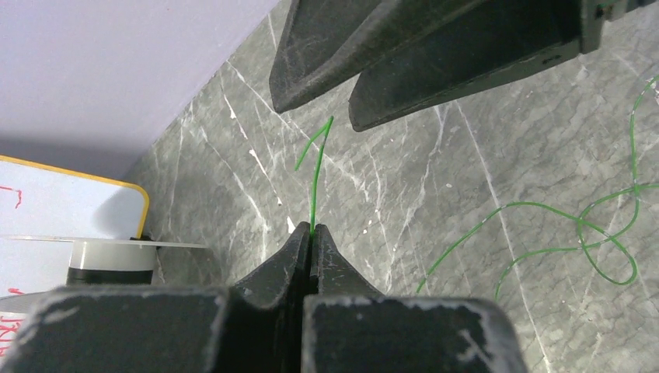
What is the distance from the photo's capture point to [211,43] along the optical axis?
18.91 inches

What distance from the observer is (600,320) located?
0.790ft

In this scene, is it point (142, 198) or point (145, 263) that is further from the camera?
point (142, 198)

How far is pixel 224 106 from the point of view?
0.49 m

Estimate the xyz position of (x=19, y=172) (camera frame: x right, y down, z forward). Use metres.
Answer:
(-0.400, -0.020, 0.430)

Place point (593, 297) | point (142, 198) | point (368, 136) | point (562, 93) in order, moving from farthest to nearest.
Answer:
point (142, 198), point (368, 136), point (562, 93), point (593, 297)

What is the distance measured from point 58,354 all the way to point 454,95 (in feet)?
0.42

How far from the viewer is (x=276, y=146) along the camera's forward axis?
0.42 meters

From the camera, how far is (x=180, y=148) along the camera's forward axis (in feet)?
1.70

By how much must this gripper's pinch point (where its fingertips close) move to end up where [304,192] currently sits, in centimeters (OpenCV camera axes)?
(-2.2, -1.3, 24.0)

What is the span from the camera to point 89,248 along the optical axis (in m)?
0.34

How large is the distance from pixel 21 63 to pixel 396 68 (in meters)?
0.48

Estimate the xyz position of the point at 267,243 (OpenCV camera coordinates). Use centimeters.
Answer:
(-7.3, 6.6, 40.2)

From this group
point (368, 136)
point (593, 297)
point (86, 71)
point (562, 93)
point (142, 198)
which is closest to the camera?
point (593, 297)

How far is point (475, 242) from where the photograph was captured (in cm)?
29.1

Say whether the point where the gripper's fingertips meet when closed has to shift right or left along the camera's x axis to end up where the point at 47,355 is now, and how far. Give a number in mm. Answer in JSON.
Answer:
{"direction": "left", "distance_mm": 20}

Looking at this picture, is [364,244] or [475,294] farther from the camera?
[364,244]

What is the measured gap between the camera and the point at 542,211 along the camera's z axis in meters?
0.27

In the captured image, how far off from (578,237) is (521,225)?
0.04 m

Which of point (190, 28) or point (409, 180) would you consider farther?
point (190, 28)

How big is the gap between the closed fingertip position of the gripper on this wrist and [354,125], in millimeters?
48

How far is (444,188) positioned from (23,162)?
519 mm

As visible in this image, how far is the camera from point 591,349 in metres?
0.24

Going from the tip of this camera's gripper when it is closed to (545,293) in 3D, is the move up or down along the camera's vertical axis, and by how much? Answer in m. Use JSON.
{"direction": "down", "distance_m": 0.064}

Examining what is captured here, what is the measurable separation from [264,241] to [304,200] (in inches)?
2.82

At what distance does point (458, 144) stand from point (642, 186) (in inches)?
5.30

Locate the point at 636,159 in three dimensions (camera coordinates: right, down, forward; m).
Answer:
(0.230, -0.022, 0.248)
